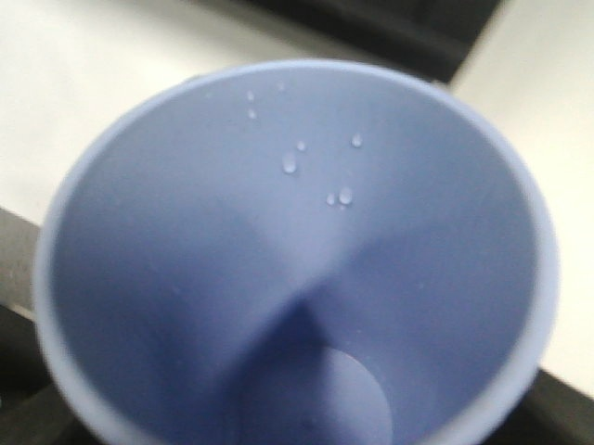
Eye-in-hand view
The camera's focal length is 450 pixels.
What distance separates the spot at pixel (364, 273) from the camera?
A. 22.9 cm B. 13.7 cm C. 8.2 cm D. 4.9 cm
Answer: B
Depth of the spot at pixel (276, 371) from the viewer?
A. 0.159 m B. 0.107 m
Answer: A
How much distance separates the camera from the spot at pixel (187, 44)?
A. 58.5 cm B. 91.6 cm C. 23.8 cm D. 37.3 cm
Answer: D
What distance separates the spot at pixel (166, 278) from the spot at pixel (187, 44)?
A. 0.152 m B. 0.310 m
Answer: B
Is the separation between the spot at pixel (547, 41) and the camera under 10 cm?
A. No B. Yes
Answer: A
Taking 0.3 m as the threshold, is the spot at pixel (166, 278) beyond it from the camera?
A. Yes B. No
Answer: B
